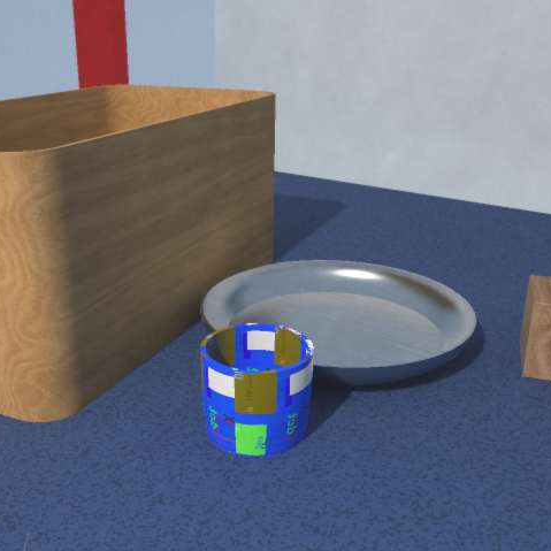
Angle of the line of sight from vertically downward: 70°
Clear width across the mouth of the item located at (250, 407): 4 cm
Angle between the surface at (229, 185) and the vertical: 0°
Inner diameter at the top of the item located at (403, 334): 14 cm
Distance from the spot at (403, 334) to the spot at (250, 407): 14 cm
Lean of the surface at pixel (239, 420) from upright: 3°
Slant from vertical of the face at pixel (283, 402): 1°
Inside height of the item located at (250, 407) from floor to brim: 4 cm
